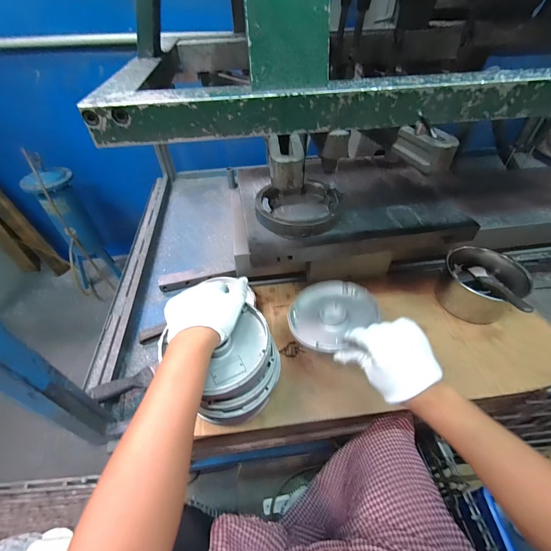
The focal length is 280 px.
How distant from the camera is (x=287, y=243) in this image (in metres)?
0.482

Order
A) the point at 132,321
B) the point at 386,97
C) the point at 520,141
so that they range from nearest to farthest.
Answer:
the point at 386,97
the point at 132,321
the point at 520,141

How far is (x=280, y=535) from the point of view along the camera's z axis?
0.463 metres

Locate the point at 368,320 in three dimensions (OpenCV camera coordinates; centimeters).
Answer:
(14.2, 6.9, 43.3)

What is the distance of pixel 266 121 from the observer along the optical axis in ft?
0.876

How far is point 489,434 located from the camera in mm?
307

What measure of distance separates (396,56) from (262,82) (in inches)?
11.87

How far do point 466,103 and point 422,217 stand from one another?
0.268 meters

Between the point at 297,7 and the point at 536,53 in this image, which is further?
the point at 536,53

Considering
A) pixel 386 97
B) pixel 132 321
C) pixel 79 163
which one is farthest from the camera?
pixel 79 163

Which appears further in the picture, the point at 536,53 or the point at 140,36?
the point at 536,53

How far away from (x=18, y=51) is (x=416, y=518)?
6.678 ft

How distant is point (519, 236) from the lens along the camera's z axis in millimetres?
663

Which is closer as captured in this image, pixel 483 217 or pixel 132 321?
pixel 483 217

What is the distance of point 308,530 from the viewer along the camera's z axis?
1.987 feet

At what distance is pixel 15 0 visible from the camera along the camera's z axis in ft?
3.651

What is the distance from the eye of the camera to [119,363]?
65.4 cm

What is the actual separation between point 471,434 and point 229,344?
0.296 m

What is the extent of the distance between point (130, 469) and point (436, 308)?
0.588 metres

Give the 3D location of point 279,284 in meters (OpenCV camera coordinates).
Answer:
(0.009, 0.021, 0.650)

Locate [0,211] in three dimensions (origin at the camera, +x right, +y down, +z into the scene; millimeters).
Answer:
(-1494, -346, 1545)

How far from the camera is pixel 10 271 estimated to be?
1.703m

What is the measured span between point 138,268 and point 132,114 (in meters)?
0.674
